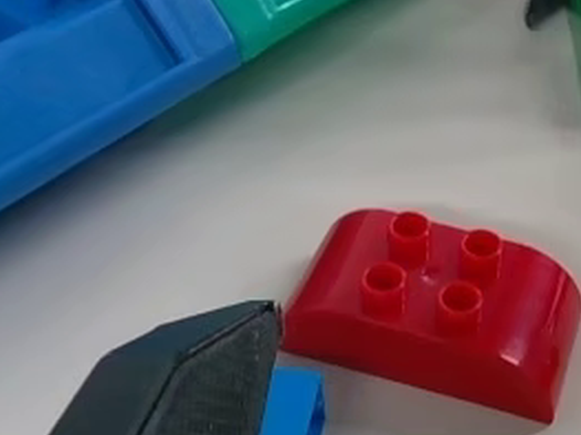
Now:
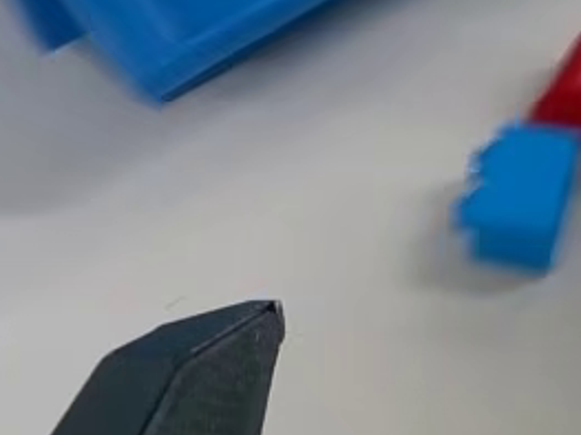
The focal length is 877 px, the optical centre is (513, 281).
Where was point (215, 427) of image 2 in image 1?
on the gripper
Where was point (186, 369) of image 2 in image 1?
on the gripper
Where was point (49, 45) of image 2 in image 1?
out of view
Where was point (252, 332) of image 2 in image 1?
on the gripper
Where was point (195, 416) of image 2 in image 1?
on the gripper
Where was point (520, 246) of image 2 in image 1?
out of view
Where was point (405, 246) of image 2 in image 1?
out of view
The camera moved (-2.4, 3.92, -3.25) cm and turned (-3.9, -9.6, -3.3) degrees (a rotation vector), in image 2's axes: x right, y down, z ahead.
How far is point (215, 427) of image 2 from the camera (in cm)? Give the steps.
Match in image 1: it moves with the camera, so can't triangulate
Depth by eye ≈ 8.0 cm
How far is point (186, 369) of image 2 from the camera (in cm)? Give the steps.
Match in image 1: it moves with the camera, so can't triangulate
Depth by eye ≈ 7.4 cm
